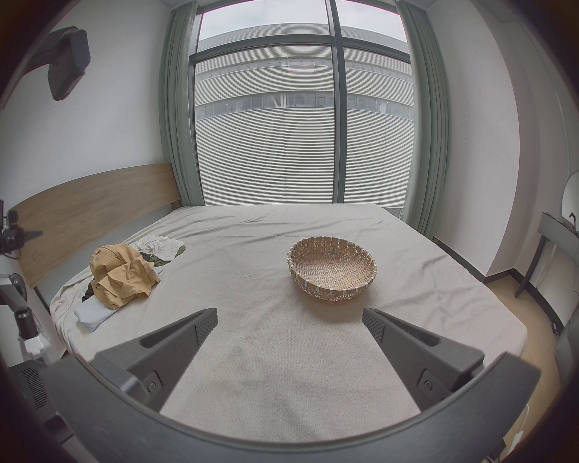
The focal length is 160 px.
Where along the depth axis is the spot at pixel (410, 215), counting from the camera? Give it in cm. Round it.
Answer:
129 cm, roughly.
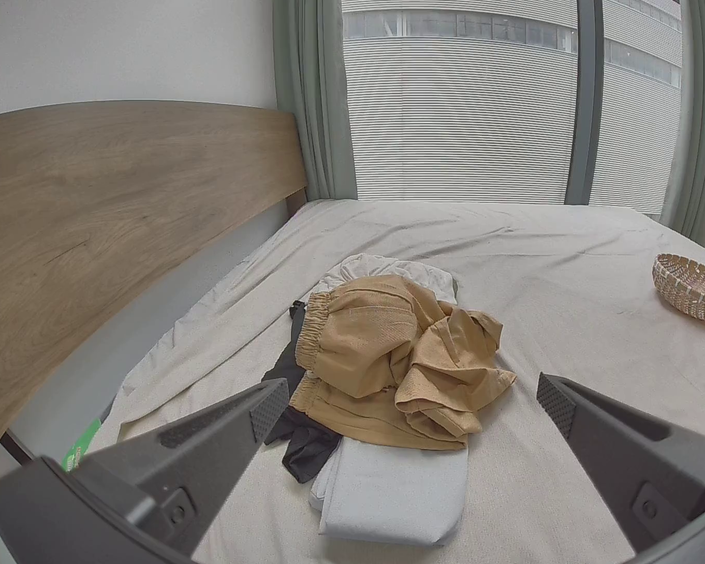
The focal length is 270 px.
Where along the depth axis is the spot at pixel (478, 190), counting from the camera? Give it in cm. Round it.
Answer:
136 cm, roughly.
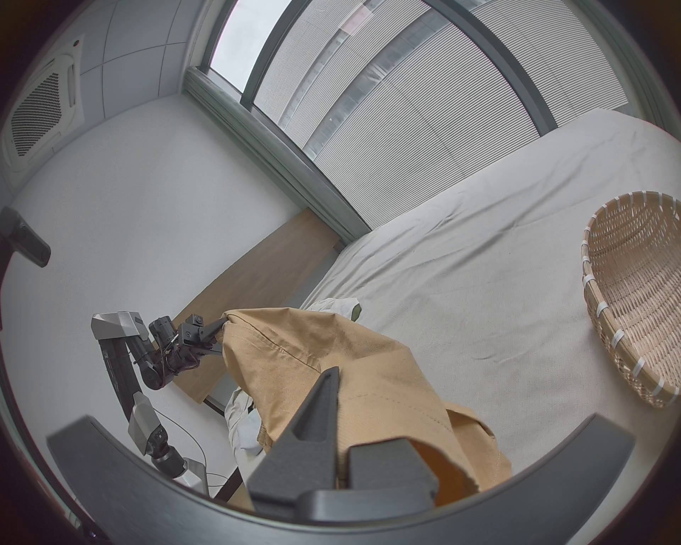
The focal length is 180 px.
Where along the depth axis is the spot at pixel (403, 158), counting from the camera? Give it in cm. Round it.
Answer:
102 cm, roughly.
